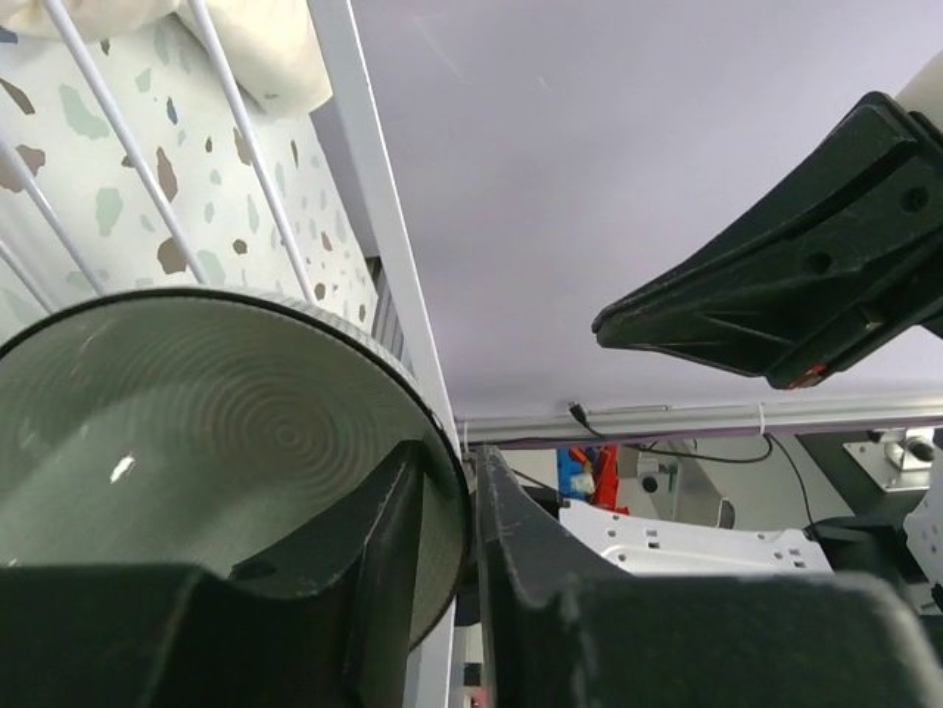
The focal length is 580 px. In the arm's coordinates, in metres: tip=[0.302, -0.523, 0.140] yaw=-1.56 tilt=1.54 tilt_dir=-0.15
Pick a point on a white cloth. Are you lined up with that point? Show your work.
White cloth: at (267, 36)
Where the gripper would land, going straight down: (306, 463)
Offset right in the image ~ -0.016 m
Offset up in the image ~ 0.199 m
Image right, in the arm's axes = (cos(yaw), sin(yaw)) = (cos(-1.56), sin(-1.56)) = (0.011, -1.000)
Image up, in the arm's axes = (-sin(yaw), cos(yaw)) = (1.000, 0.011)
Move = offset right * image right + offset up * image up = -0.016 * (0.011, -1.000) + 0.199 * (1.000, 0.011) = (0.199, 0.018) m
New position = tip + move = (0.302, -0.523) + (0.199, 0.018) = (0.501, -0.505) m
Length of the move = sqrt(0.199**2 + 0.018**2) = 0.200 m
Lined up (within 0.02 m)? 0.200 >= 0.02, so no
